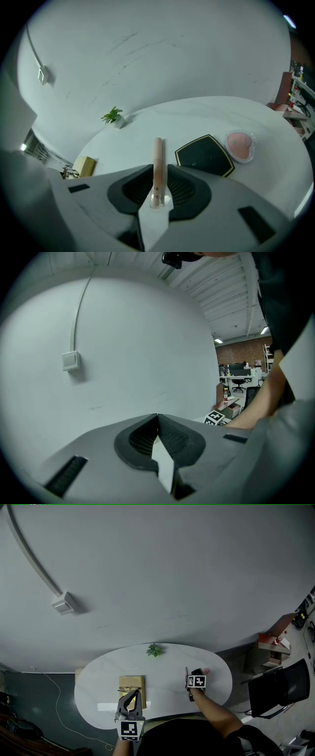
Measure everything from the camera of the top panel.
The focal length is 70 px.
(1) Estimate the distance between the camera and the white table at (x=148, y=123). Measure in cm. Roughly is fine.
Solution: 23 centimeters
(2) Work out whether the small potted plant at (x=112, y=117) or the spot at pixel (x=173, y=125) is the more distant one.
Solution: The small potted plant at (x=112, y=117)
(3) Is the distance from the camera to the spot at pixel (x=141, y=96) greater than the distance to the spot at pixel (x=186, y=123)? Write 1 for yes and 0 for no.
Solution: 1
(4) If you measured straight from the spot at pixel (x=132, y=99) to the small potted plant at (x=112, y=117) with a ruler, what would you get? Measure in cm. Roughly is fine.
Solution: 11 centimeters
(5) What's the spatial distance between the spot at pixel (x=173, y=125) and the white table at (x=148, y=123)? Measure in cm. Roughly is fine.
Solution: 8 centimeters
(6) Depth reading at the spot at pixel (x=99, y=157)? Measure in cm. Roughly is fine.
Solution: 24 centimeters
